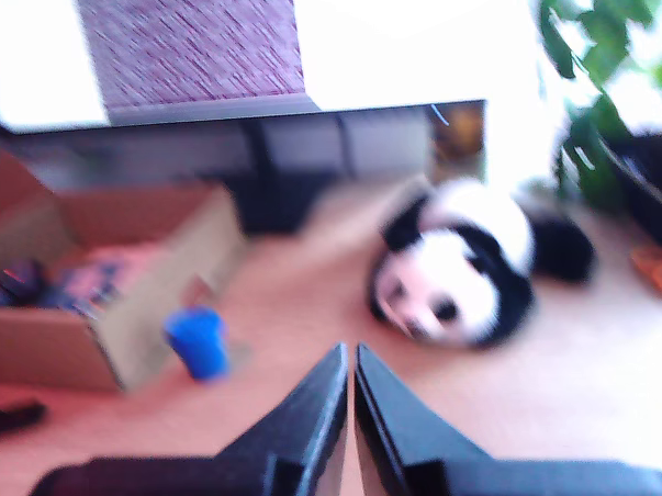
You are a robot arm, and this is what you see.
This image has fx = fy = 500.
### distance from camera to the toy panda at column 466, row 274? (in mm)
310 millimetres.

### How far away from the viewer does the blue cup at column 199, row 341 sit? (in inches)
Roughly 13 inches from the viewpoint.

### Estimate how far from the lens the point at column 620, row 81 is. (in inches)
Depth: 16 inches.

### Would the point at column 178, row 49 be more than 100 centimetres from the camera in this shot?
Nope.

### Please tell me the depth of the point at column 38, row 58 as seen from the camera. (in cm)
Approximately 53 centimetres.

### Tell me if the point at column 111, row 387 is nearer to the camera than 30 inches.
Yep.

